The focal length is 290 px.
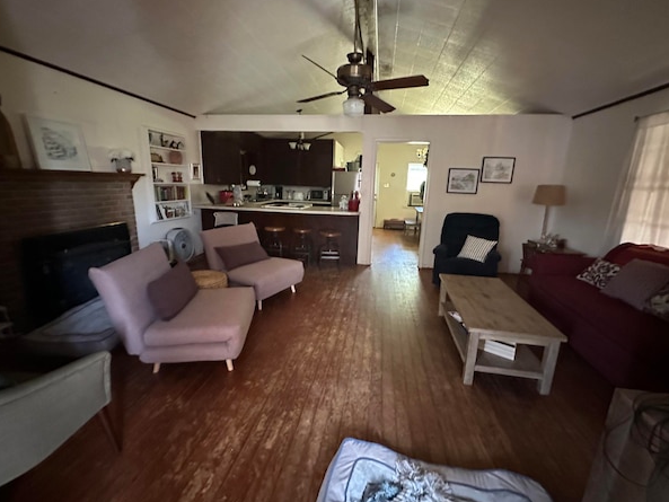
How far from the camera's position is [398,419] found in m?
1.78

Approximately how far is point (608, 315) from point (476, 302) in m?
0.93

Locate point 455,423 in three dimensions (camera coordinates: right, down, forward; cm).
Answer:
(73, 104, 175)

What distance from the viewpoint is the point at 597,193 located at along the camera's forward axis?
3.58m

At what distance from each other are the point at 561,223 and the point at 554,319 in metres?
2.27

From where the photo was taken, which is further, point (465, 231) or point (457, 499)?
point (465, 231)

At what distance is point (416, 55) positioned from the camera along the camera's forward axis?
3677 mm

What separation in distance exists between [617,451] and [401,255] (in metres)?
4.69

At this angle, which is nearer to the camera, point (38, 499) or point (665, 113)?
point (38, 499)

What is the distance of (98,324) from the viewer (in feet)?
8.55

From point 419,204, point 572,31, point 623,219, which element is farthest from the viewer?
point 419,204

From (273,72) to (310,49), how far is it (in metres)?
0.71

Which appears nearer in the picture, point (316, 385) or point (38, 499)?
point (38, 499)

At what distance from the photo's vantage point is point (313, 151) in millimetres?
6557

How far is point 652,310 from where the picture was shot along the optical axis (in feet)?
6.98

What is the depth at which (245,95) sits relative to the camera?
175 inches

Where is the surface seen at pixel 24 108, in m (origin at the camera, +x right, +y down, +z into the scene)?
(-2.74, -1.26, 2.58)

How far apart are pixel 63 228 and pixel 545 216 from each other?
6113 millimetres

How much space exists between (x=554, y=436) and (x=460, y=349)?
709 mm

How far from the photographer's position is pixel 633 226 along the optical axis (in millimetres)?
3029

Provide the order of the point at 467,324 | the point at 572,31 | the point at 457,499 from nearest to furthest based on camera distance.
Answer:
the point at 457,499 < the point at 467,324 < the point at 572,31

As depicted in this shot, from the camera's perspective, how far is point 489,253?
364 cm

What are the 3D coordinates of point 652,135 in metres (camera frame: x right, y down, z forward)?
(3.22, -1.17, 2.84)
